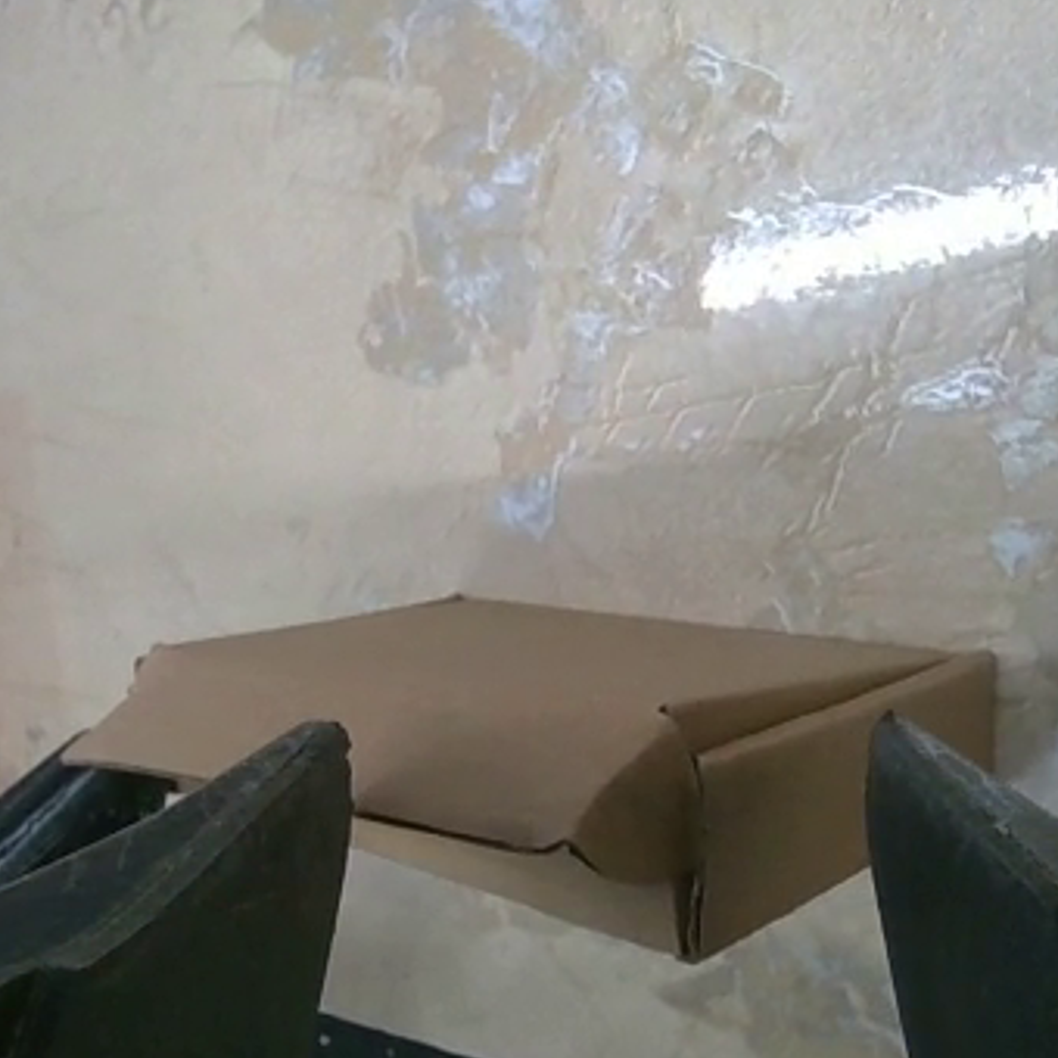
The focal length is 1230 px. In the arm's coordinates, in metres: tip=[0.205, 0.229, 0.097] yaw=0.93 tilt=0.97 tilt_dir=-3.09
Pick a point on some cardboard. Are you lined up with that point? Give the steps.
Cardboard: pixel (645, 779)
Spot straight below the gripper: (601, 751)
Error right in the picture ≈ 0.008 m
Error up in the picture ≈ -0.002 m
Picture right, in the arm's axes = (cos(yaw), sin(yaw)) = (cos(0.93), sin(0.93)) = (0.598, 0.802)
Picture up, in the arm's axes = (-sin(yaw), cos(yaw)) = (-0.802, 0.598)
Move = error right × picture right + error up × picture up = 0.008 × (0.598, 0.802) + (-0.002) × (-0.802, 0.598) = (0.006, 0.005) m
Goal = tip + move = (0.205, 0.229) + (0.006, 0.005) = (0.211, 0.234) m
Distance to move = √(0.006² + 0.005²) = 0.008 m
Lined up (within 0.02 m)? 0.008 < 0.02, so yes
